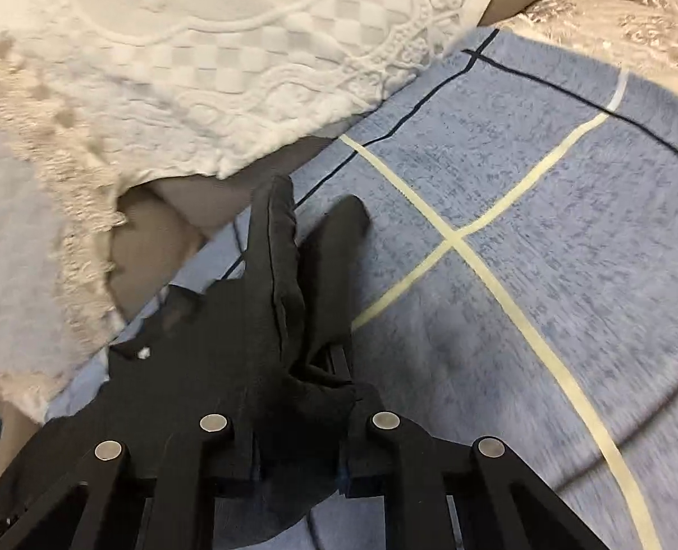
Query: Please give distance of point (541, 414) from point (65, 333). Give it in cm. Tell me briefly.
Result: Point (541, 414) and point (65, 333) sit about 63cm from each other.
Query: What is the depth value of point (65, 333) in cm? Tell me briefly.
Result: In camera coordinates, point (65, 333) has a depth of 44cm.
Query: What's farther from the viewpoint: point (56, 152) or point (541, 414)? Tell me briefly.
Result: Given point (56, 152) and point (541, 414), the farther one from the lens is point (56, 152).
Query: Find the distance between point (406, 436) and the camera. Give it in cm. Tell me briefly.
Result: In camera coordinates, point (406, 436) has a depth of 8cm.
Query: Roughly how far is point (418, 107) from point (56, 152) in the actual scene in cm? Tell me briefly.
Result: Straight-line distance, point (418, 107) to point (56, 152): 45cm.
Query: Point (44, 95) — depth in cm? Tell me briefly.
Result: Point (44, 95) sits 29cm from the camera.
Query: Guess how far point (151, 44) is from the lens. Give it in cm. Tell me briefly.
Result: Point (151, 44) has a depth from the camera of 28cm.
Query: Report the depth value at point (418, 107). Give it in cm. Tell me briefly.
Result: Seen from the camera, point (418, 107) lies at a depth of 30cm.
